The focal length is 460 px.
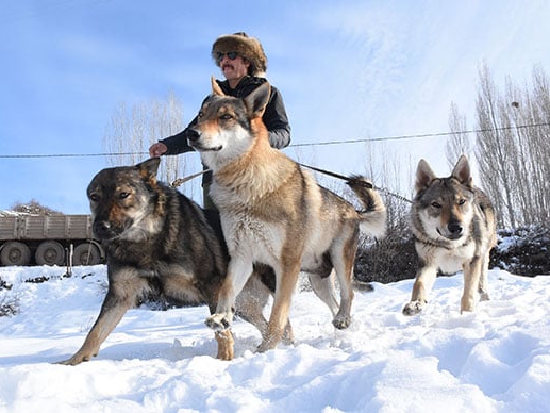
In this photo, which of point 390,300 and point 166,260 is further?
point 390,300

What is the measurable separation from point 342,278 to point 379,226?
93 centimetres

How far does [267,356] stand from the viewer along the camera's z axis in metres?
2.53

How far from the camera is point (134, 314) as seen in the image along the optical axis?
964 centimetres

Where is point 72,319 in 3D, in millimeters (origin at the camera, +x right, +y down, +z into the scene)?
(-4762, 2669, 10698)

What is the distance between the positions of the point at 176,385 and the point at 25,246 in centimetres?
2194

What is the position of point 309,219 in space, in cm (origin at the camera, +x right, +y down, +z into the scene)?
(27, 11, 377)

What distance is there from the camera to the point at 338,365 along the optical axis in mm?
2166

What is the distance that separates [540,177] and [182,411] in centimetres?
2827

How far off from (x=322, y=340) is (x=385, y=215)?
1.71 meters

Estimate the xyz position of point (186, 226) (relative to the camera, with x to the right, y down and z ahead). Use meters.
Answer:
(-0.72, 0.16, 3.74)

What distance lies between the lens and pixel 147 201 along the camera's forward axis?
362 centimetres

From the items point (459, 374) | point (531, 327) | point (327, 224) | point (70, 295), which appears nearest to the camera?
point (459, 374)

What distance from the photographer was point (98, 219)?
10.7 ft

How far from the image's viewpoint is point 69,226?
68.9 ft

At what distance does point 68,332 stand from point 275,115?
660cm

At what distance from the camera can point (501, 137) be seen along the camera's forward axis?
2671 cm

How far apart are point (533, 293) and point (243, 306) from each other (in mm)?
3619

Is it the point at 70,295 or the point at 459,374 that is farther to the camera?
the point at 70,295

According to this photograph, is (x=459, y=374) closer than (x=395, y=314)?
Yes

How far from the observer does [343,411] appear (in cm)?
168

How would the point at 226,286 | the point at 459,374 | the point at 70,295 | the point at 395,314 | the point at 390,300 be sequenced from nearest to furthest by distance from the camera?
the point at 459,374, the point at 226,286, the point at 395,314, the point at 390,300, the point at 70,295

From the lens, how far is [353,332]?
402 cm
